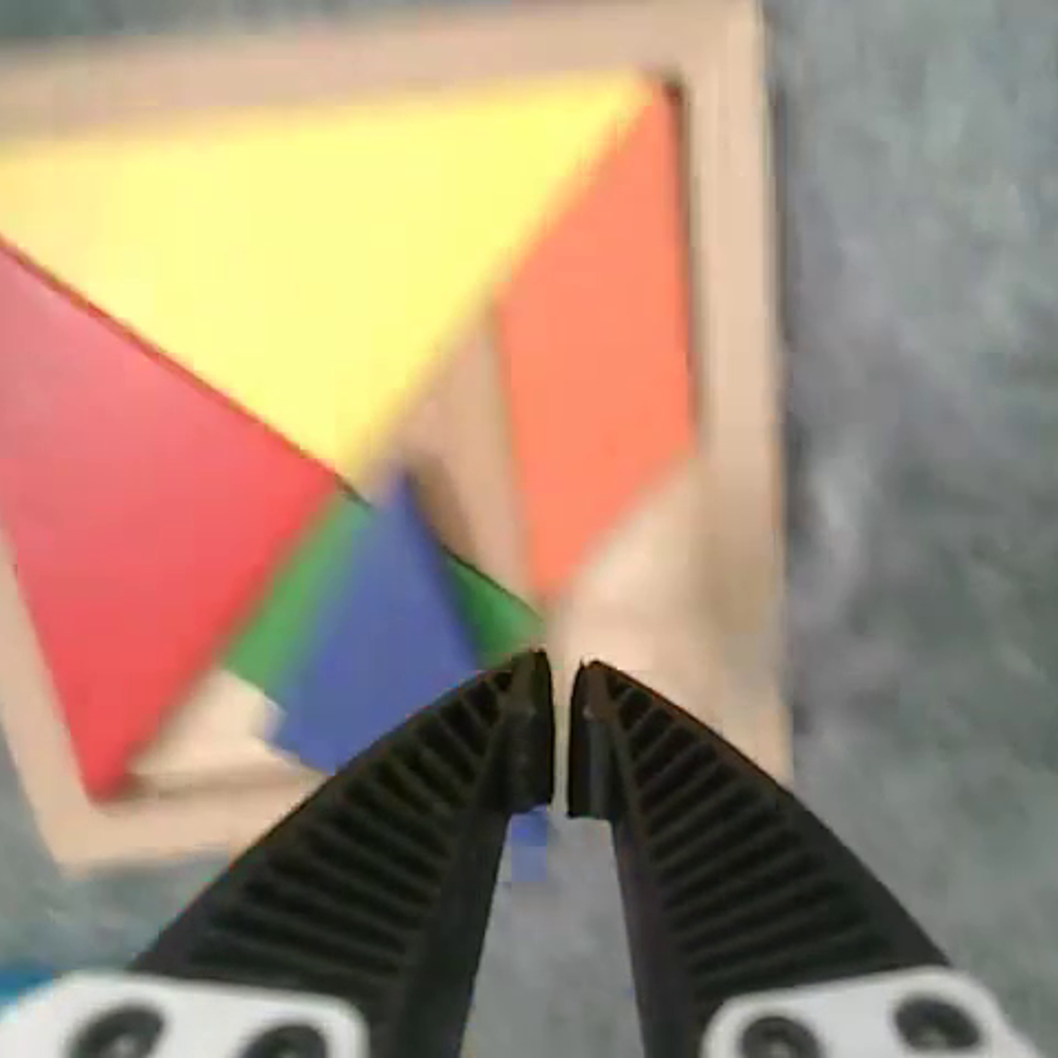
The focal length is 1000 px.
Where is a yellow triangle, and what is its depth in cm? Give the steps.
Pixel: (300, 254)
Edges: (276, 111), (312, 453)
Size in the image = sqrt((312 - 276)^2 + (453 - 111)^2) = 344 px
Real size ≈ 4.7 cm
Depth = focal length * real size / size in the image = 1000 * 4.7 / 344 = 13.7 cm
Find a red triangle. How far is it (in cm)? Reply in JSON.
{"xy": [148, 505], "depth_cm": 15.0}
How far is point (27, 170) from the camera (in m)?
0.136
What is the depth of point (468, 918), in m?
0.098
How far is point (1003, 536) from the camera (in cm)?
16.6
